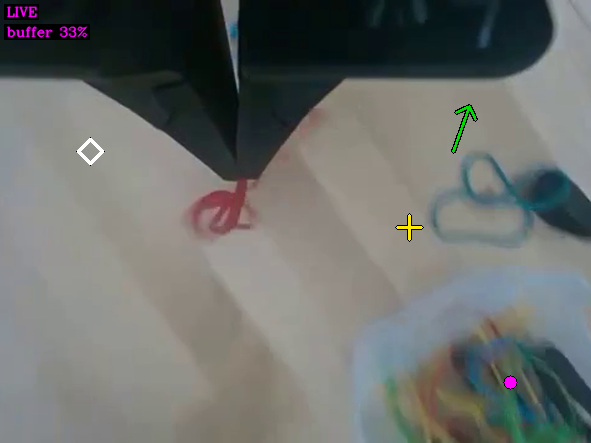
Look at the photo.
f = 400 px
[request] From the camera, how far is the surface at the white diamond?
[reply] 10.8 in
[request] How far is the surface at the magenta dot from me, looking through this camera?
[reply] 9.9 in
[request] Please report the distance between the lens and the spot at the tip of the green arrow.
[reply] 10.7 in
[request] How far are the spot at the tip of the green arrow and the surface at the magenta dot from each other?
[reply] 7.1 in
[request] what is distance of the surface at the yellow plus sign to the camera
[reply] 10.9 in
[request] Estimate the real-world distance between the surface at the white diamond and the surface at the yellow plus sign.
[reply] 8.9 in
